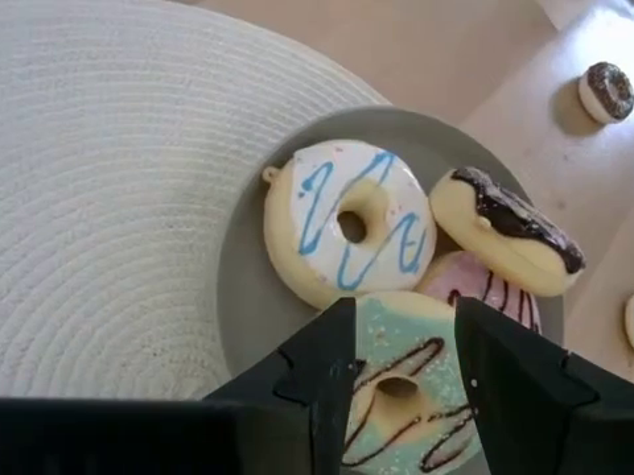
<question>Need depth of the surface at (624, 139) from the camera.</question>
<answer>0.341 m</answer>
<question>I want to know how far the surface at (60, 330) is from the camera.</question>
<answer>0.170 m</answer>
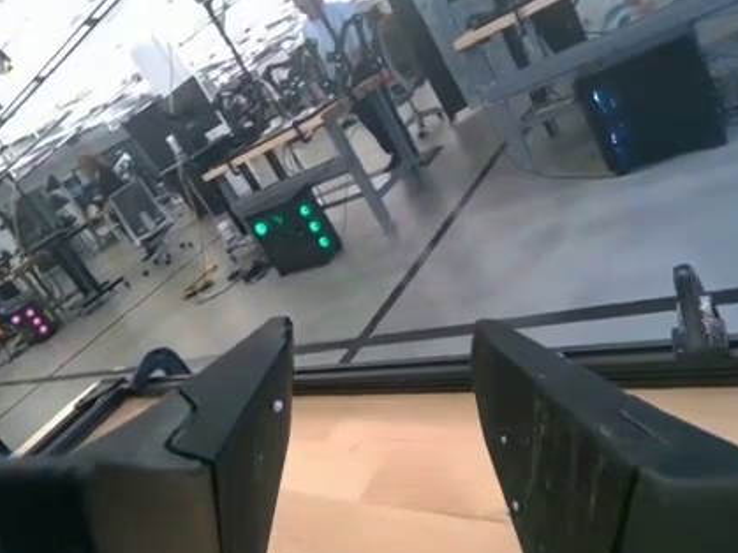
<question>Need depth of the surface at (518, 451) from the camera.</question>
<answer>0.088 m</answer>
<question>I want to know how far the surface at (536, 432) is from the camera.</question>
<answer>0.082 m</answer>
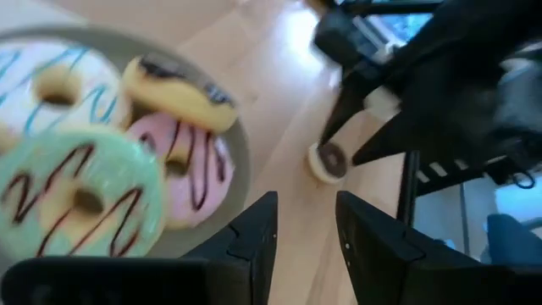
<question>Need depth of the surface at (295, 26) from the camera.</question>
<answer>0.429 m</answer>
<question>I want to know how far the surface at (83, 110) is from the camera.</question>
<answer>0.166 m</answer>
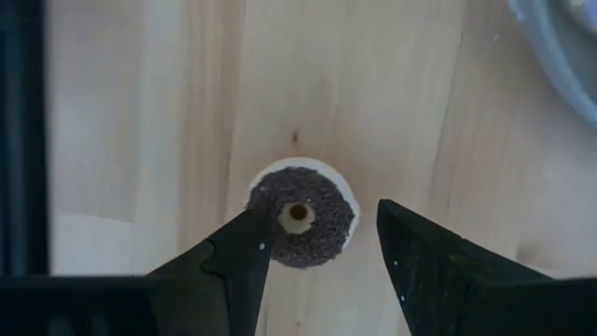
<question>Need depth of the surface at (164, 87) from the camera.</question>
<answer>0.134 m</answer>
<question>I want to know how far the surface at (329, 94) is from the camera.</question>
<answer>0.133 m</answer>
